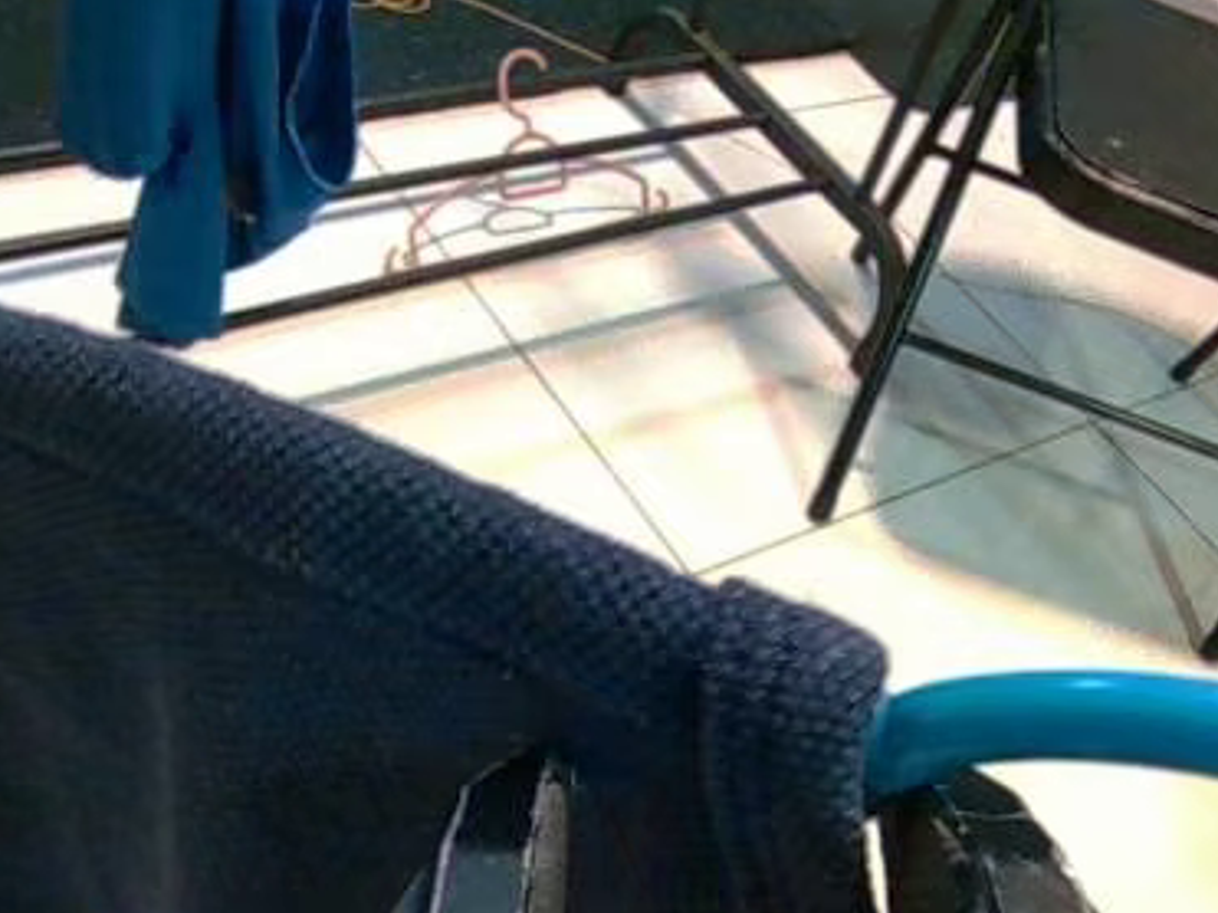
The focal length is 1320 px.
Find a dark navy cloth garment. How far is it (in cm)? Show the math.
Location: (208, 87)
Endpoints: (64, 86), (353, 92)
Size in pixels = sqrt((353 - 64)**2 + (92 - 86)**2) = 289 px
Physical size ~ 16.6 cm
Depth = focal length * physical size / size in pixels = 1320 * 16.6 / 289 = 75.8 cm
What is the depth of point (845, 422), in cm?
110.0
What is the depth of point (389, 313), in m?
1.119
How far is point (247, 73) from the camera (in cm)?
74.9
